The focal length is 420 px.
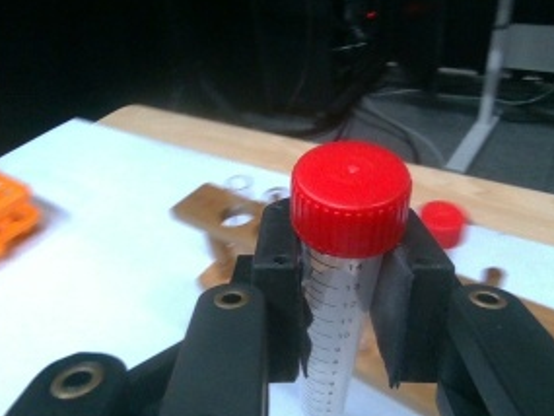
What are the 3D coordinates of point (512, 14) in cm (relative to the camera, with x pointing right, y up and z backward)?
(84.4, 69.4, -147.8)

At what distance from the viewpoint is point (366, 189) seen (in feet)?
0.20

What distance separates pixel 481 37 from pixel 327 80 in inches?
31.22

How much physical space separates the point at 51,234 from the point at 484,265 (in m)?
0.40

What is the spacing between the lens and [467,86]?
76.67 inches

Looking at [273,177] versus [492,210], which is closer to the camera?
[492,210]

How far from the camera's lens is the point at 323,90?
5.488ft

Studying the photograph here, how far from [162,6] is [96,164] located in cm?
118.0

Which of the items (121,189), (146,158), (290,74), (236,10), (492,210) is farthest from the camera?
(290,74)

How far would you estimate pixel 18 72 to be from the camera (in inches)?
44.14

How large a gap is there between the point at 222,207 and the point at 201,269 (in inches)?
3.92

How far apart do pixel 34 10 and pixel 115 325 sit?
44.53 inches

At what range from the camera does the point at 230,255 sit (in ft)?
1.04

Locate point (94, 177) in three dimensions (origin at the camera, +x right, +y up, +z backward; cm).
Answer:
(-21.3, 3.5, -50.2)

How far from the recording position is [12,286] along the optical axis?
1.227 ft

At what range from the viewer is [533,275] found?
1.003 feet

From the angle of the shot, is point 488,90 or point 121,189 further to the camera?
point 488,90

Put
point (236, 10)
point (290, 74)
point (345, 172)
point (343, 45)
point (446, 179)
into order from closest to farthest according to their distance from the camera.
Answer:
point (345, 172) < point (446, 179) < point (236, 10) < point (290, 74) < point (343, 45)

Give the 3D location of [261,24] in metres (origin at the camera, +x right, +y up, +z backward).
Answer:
(-0.053, 0.649, -1.496)

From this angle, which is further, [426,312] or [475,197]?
[475,197]

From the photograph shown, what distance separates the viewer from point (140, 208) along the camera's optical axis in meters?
0.44

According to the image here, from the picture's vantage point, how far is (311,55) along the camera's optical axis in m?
1.54

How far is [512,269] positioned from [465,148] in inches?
52.03
